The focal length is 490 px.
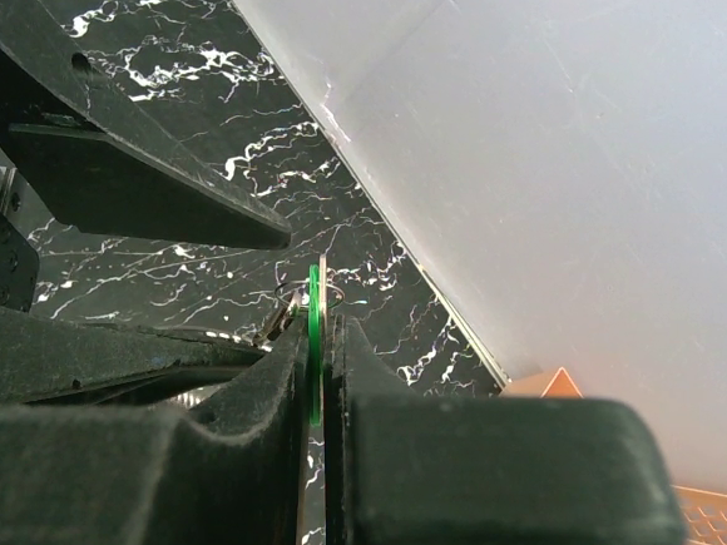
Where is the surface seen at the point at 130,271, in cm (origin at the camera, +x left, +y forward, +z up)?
(22.0, 45.8, 0.1)

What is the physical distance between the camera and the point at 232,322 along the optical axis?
1.639 ft

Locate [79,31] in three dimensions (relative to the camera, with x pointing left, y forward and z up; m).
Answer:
(0.312, 0.524, 0.264)

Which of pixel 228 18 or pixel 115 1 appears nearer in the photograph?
pixel 115 1

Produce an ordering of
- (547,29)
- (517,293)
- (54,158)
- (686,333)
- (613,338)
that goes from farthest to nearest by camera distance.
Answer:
(517,293), (613,338), (686,333), (547,29), (54,158)

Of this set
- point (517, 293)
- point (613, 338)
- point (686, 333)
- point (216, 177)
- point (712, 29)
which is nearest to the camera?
point (216, 177)

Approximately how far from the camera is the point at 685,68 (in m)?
0.471

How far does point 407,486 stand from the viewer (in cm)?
3.3

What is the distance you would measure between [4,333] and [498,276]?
63.4 cm

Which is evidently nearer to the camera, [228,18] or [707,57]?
[707,57]

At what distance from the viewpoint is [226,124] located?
23.42 inches

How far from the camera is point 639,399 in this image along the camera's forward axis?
63.4 centimetres

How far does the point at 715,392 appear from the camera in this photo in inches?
22.62

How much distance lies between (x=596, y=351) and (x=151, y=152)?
637 mm

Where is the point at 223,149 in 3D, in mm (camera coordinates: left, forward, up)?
(166, 579, 146)

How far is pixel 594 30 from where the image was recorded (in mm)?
500

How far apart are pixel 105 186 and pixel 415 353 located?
0.530m

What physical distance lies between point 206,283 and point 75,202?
0.365 metres

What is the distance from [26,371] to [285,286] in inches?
18.11

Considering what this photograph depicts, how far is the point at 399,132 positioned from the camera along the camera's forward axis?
2.175 ft

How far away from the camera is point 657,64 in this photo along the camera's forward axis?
1.585 ft

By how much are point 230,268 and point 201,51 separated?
0.302 metres

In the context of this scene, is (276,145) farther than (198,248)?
Yes
